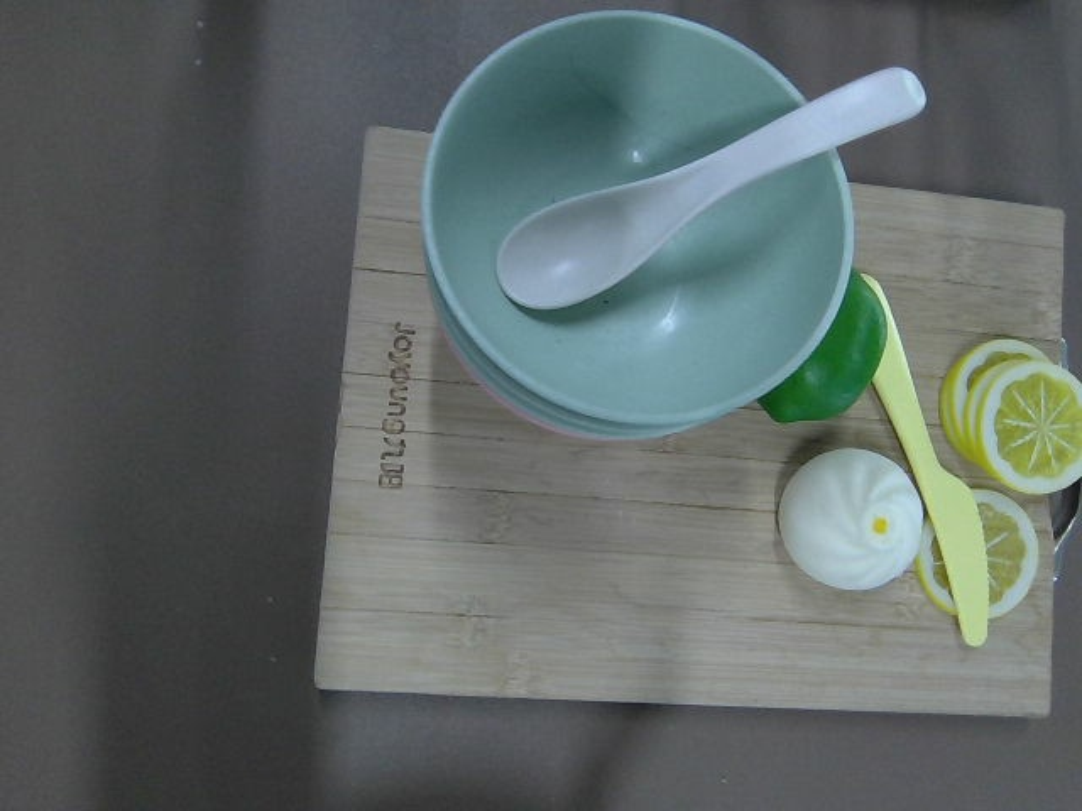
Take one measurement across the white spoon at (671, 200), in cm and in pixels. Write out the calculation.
True size ≈ 15.0 cm
Opposite edges: (501, 286), (916, 78)
Size in the image = sqrt((916 - 501)^2 + (286 - 78)^2) = 464 px
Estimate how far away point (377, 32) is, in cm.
35.2
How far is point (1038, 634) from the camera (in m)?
0.363
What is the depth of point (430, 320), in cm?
33.9
